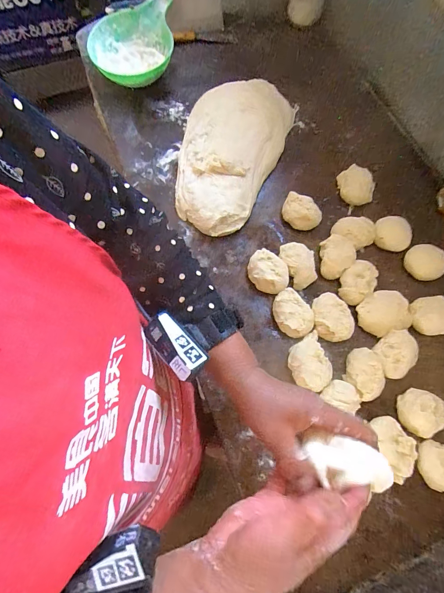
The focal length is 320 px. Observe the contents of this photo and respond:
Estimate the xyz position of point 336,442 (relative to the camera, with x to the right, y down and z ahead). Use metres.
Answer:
(0.111, 0.141, 0.311)

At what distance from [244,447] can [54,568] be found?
36.7cm

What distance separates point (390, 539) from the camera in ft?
1.647

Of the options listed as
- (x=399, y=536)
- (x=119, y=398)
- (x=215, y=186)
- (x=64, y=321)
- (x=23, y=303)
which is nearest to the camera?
(x=23, y=303)

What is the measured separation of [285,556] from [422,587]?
41.3cm

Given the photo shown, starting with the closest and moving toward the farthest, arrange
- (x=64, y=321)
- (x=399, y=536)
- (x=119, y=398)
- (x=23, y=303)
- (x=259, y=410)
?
(x=23, y=303)
(x=64, y=321)
(x=119, y=398)
(x=259, y=410)
(x=399, y=536)

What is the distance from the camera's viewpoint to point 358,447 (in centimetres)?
30.6

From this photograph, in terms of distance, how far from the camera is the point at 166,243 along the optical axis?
0.341 meters

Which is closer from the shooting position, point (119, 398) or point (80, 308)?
point (80, 308)

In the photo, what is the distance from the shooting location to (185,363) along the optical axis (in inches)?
11.68

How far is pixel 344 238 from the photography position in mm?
655

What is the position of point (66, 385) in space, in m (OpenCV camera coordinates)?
(-0.101, 0.058, 0.210)

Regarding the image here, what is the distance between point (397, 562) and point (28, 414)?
23.21 inches

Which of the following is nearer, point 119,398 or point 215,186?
point 119,398

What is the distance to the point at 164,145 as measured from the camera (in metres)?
0.764

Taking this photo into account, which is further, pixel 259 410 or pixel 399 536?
pixel 399 536

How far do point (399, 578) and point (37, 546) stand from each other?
0.540 metres

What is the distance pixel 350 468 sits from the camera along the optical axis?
29.5cm

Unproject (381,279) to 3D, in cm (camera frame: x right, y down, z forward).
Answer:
(33.8, -3.6, 68.0)

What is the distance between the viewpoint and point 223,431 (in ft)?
1.797

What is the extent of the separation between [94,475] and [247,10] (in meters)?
1.041

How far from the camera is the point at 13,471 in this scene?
17.4cm

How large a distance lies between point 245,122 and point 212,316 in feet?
1.863
